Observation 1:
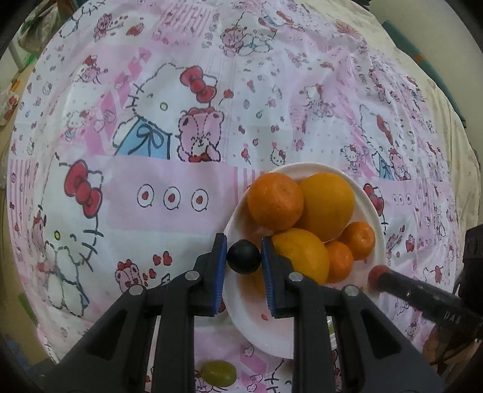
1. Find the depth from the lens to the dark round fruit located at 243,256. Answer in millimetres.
113mm
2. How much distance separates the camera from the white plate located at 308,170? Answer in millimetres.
174mm
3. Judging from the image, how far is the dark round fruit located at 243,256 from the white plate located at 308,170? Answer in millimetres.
108mm
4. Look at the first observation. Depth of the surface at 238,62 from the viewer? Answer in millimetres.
198mm
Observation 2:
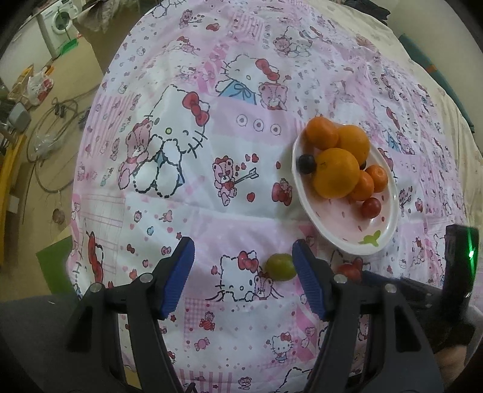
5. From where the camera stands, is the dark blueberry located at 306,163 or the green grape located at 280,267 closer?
the green grape
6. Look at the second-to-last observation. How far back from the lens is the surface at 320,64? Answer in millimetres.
248mm
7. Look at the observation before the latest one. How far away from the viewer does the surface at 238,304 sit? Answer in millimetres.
126mm
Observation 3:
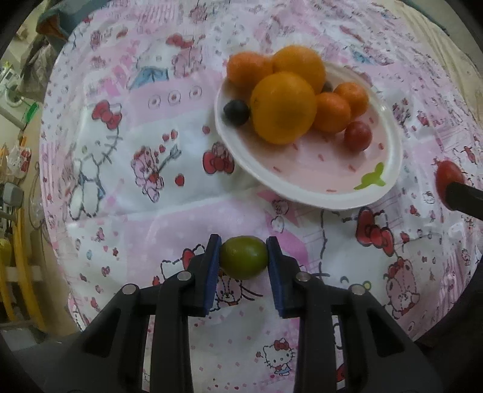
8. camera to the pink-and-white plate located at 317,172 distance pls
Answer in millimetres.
156mm
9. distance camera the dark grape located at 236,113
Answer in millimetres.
144mm
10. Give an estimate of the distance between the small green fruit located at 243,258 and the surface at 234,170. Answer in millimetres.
77mm
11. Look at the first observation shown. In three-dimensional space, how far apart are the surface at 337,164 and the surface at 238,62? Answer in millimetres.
182mm
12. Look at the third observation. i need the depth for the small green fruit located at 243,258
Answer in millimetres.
104mm
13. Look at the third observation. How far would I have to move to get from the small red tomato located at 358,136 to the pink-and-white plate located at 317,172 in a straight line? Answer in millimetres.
56mm
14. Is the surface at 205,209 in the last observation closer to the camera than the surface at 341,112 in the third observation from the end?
yes
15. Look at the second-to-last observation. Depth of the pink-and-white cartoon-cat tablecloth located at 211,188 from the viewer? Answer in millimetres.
188mm
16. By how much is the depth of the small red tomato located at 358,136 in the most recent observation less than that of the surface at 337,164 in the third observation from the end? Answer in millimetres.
60mm
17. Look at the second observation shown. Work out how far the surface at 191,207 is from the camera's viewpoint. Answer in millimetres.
174mm
